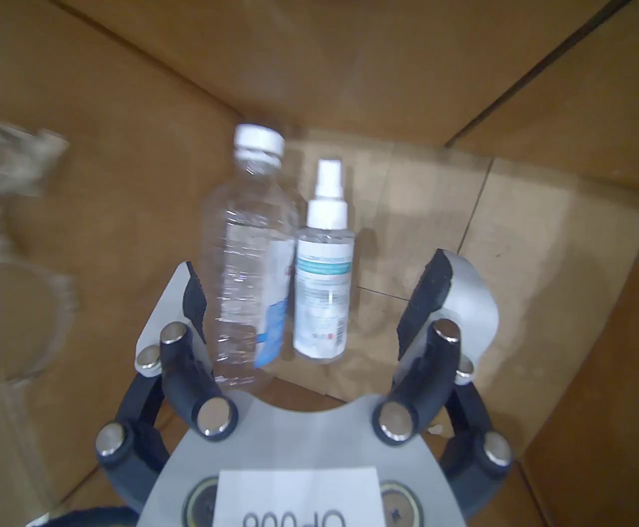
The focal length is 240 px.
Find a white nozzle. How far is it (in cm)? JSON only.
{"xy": [329, 206], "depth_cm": 14.6}
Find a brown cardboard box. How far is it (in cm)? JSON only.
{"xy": [523, 239], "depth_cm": 14.9}
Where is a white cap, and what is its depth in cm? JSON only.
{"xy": [259, 140], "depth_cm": 14.5}
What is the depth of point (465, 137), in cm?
12.6
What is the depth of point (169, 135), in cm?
11.9
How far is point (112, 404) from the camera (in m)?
0.125
